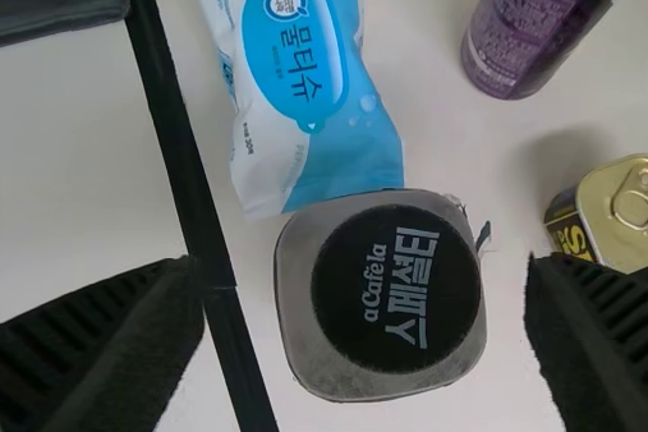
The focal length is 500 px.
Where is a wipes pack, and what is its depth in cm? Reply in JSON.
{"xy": [315, 138], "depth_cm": 23.6}
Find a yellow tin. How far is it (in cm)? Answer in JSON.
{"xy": [624, 219], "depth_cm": 25.2}
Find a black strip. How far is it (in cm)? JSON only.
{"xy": [178, 147], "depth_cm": 27.8}
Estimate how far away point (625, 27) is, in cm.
32.2
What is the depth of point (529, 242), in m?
0.294
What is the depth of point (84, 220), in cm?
26.7
